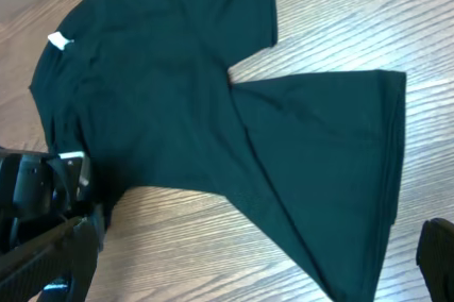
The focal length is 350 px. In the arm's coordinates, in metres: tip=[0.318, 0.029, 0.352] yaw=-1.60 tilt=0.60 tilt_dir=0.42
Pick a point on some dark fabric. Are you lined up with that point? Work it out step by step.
Dark fabric: pixel (285, 143)
Where the gripper would land, going straight down: (339, 166)
Gap right in the image: about -0.071 m
Gap up in the image: about 0.030 m
Image right, in the arm's axes = (cos(yaw), sin(yaw)) = (cos(-1.60), sin(-1.60)) = (-0.029, -1.000)
Image up, in the arm's axes = (-sin(yaw), cos(yaw)) = (1.000, -0.029)
Move = gap right * image right + gap up * image up = -0.071 * (-0.029, -1.000) + 0.030 * (1.000, -0.029) = (0.032, 0.070) m
New position = tip + move = (0.318, 0.029) + (0.032, 0.070) = (0.350, 0.099) m
Distance to move = sqrt(0.032^2 + 0.070^2) = 0.077 m
Lined up (within 0.02 m)? 0.077 >= 0.02, so no
